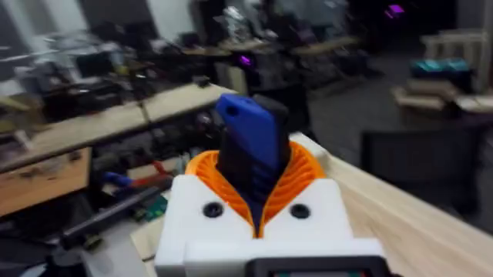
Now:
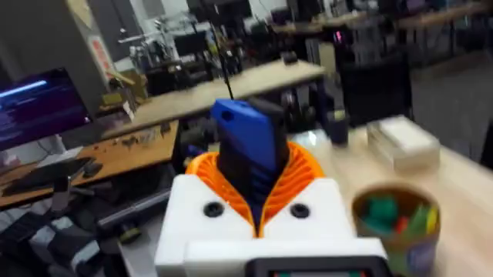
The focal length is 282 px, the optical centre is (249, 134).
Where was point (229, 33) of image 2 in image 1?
[138, 54]
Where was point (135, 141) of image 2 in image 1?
[39, 172]
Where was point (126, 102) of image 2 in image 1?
[20, 130]
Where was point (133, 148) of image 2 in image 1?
[36, 180]
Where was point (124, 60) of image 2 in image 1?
[8, 82]
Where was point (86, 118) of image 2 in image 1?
out of view
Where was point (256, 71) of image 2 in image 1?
[169, 94]
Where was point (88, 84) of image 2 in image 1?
out of view
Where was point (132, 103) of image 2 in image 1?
[27, 131]
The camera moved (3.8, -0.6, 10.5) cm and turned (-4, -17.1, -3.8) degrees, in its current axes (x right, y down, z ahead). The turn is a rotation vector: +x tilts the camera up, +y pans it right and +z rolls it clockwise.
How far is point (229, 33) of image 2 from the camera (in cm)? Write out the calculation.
Same point in image 1: (138, 54)
Lens distortion: small
Without the rotation = (138, 54) rotated by (4, 17.1, 3.8) degrees = (232, 34)
Parallax in x = 232 - 229 = 3 px, too small to triangulate
Depth by eye: about 518.0 cm
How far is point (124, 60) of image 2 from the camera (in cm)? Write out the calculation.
Same point in image 1: (8, 82)
Lens distortion: small
Without the rotation = (8, 82) rotated by (4, 17.1, 3.8) degrees = (128, 61)
Parallax in x = 128 - 124 = 4 px, too small to triangulate
Depth by eye: about 498.4 cm
